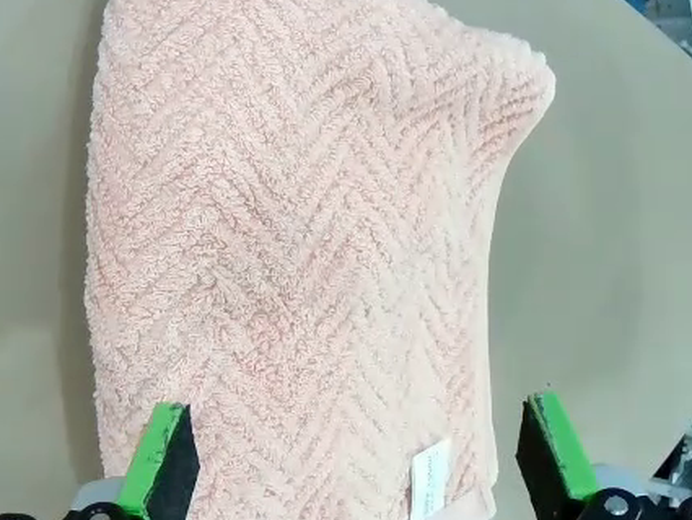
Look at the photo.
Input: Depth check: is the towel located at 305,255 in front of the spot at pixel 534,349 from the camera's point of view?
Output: yes
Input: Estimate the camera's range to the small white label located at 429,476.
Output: roughly 0.241 metres
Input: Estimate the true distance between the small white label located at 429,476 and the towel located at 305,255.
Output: roughly 0.119 metres
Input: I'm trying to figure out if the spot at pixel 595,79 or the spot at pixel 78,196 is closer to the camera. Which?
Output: the spot at pixel 78,196
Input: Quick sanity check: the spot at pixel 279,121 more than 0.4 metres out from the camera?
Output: no
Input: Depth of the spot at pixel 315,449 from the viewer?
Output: roughly 0.195 metres
